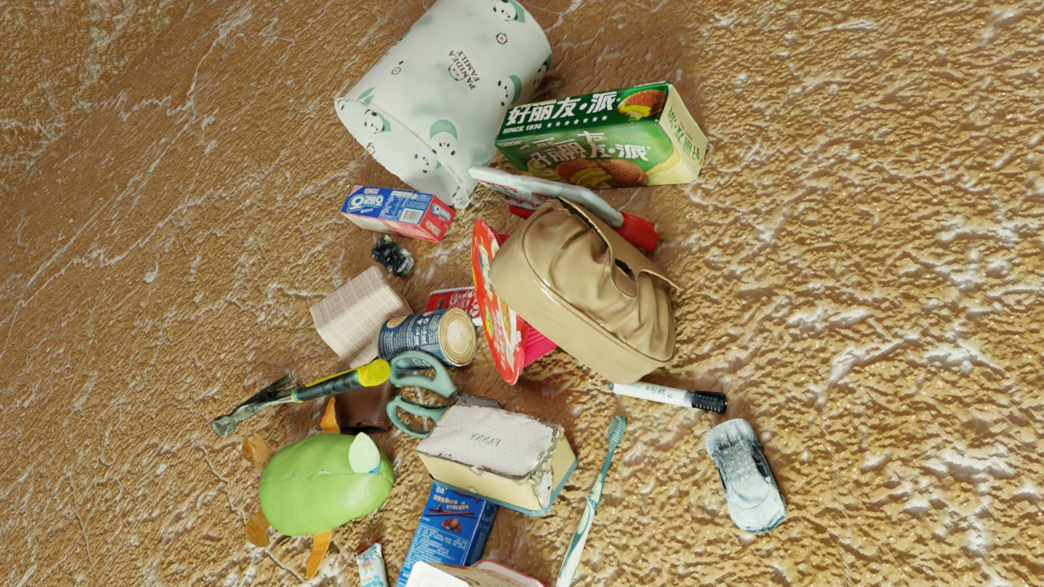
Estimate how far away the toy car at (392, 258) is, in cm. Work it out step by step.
Opposite edges: (375, 242), (411, 271)
Physical size ≈ 6.8 cm
Size in pixels = sqrt((411 - 375)^2 + (271 - 242)^2) = 46 px
Focal length ≈ 750 px
Depth = focal length * physical size / size in pixels = 750 * 6.8 / 46 = 110.9 cm
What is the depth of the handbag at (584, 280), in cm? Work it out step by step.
Opposite edges: (514, 232), (672, 358)
Physical size ≈ 20.5 cm
Size in pixels = sqrt((672 - 514)^2 + (358 - 232)^2) = 202 px
Depth = focal length * physical size / size in pixels = 750 * 20.5 / 202 = 76.1 cm
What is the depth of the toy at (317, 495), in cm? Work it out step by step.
Opposite edges: (247, 460), (390, 461)
Physical size ≈ 18.2 cm
Size in pixels = sqrt((390 - 247)^2 + (461 - 460)^2) = 143 px
Depth = focal length * physical size / size in pixels = 750 * 18.2 / 143 = 95.5 cm
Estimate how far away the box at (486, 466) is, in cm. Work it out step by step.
Opposite edges: (429, 433), (569, 477)
Physical size ≈ 16.0 cm
Size in pixels = sqrt((569 - 429)^2 + (477 - 433)^2) = 147 px
Depth = focal length * physical size / size in pixels = 750 * 16.0 / 147 = 81.6 cm
